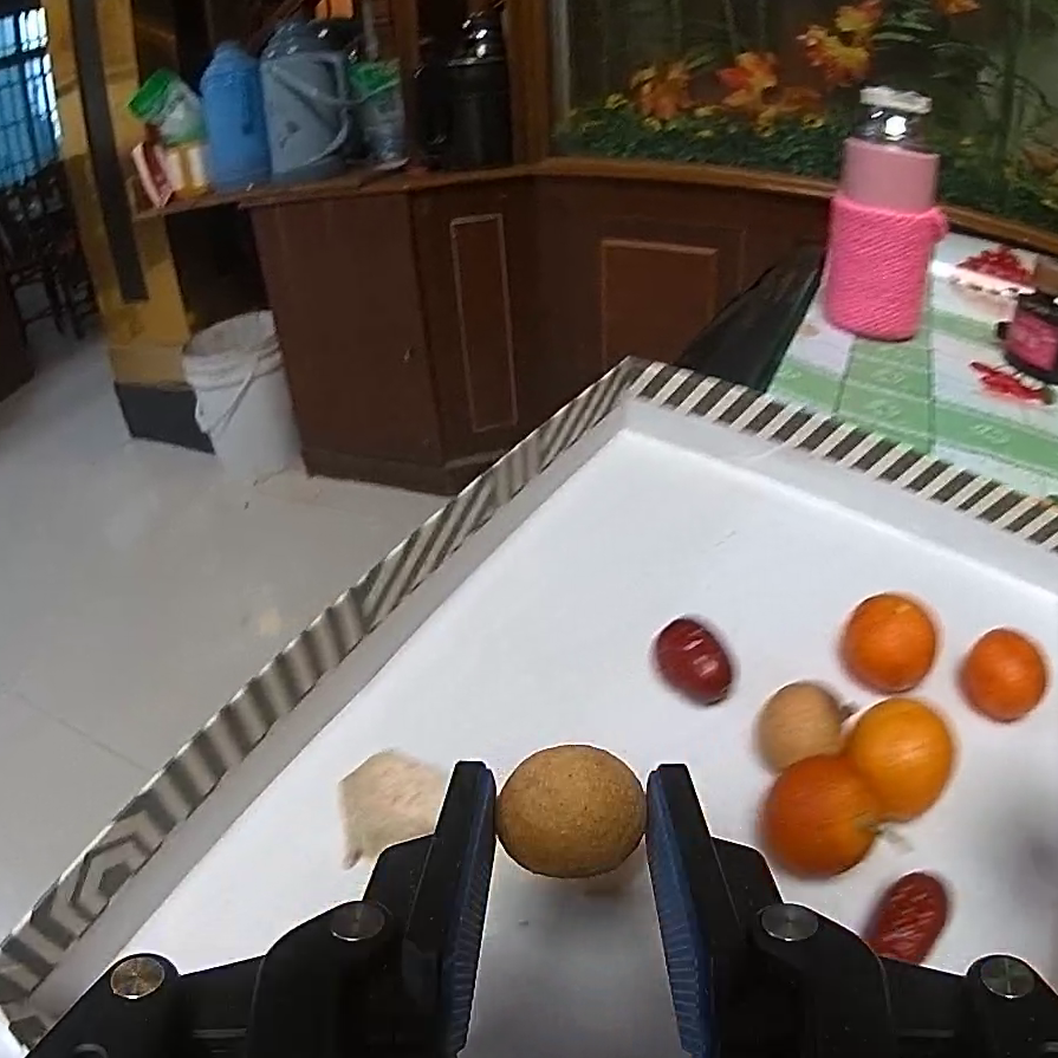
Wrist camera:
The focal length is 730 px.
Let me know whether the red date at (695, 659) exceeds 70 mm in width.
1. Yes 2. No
2
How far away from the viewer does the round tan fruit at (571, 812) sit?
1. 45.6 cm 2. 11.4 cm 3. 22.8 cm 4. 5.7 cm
2
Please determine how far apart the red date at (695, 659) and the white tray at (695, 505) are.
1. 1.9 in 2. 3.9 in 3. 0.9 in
2
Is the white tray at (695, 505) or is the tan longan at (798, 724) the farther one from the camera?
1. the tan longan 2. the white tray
2
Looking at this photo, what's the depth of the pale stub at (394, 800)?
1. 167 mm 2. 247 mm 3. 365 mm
1
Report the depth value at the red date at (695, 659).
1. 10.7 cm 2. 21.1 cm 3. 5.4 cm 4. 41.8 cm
2
